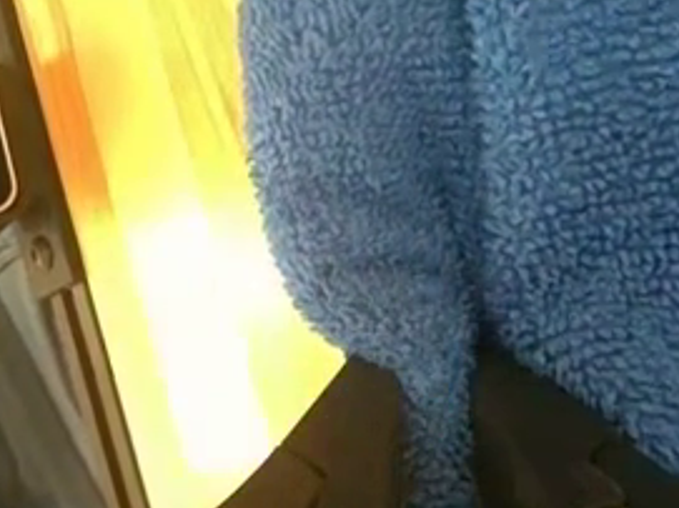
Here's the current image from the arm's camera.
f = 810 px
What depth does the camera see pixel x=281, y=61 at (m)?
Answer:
0.096
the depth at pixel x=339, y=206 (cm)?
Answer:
9.4
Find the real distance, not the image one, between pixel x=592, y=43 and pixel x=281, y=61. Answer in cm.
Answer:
3.5
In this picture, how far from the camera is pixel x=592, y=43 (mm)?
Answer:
84
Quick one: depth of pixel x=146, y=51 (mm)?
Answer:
161
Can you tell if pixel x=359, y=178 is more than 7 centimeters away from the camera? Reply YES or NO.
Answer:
YES
